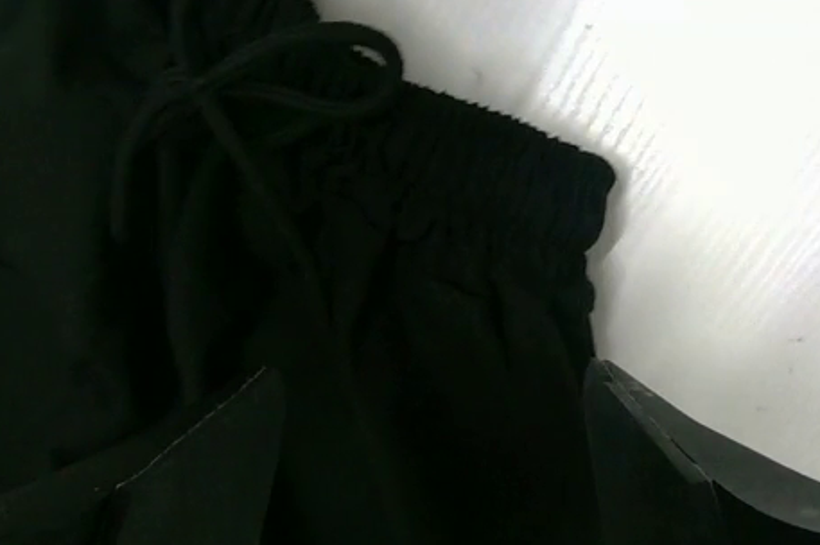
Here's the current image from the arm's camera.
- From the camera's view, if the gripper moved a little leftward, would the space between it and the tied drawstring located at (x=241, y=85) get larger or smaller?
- smaller
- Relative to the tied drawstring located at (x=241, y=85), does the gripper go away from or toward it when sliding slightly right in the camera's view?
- away from
